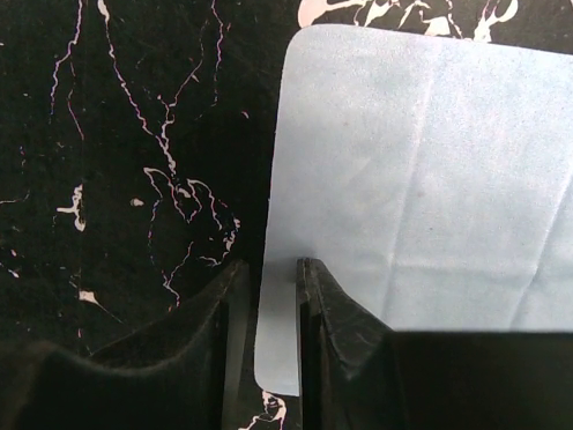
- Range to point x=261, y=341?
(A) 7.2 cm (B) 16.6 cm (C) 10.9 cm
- (B)
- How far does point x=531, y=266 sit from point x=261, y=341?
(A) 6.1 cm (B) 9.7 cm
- (B)
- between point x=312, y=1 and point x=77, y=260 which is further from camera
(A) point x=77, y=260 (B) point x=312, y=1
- (A)
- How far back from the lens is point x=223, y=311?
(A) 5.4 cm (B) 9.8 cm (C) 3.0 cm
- (B)
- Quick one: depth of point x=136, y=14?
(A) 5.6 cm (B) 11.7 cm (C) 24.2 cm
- (B)
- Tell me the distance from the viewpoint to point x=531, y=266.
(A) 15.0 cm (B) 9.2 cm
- (A)
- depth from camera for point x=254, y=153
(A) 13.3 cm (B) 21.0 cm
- (A)
